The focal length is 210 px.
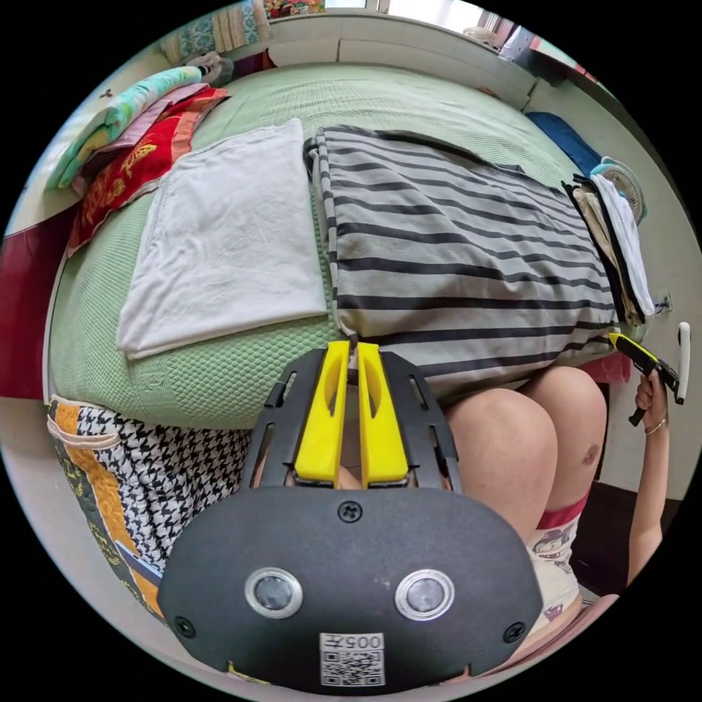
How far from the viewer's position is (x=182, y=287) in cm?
19.9

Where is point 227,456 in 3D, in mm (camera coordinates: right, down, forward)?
(-320, 258, 426)

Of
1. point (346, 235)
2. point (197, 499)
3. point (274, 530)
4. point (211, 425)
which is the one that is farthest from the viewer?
point (197, 499)

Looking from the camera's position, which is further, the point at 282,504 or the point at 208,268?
the point at 208,268

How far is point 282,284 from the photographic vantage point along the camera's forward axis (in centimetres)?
21.1

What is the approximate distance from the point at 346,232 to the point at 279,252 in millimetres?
82

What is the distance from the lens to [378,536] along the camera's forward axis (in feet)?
0.135

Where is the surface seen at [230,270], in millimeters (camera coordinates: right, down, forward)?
(-145, -100, 207)

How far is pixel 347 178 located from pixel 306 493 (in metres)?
0.292

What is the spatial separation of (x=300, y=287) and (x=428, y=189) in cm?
22.4

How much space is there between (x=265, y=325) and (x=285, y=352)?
38 millimetres

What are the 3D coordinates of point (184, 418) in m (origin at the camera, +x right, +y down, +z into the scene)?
(-0.232, 0.088, 0.218)

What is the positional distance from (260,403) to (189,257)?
0.216 m

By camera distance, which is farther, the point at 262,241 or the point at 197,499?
the point at 197,499

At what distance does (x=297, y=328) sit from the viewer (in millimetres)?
214

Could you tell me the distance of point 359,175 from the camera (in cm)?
19.5

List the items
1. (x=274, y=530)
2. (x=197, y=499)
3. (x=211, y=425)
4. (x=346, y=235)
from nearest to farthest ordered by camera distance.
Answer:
1. (x=274, y=530)
2. (x=346, y=235)
3. (x=211, y=425)
4. (x=197, y=499)

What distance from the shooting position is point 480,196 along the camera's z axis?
225 mm

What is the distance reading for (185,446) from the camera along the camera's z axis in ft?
1.039

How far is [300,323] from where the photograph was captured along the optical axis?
21.4 cm

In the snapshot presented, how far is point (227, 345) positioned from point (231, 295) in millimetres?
57

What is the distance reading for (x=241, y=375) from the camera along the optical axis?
211 mm

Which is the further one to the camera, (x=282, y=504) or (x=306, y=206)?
(x=306, y=206)
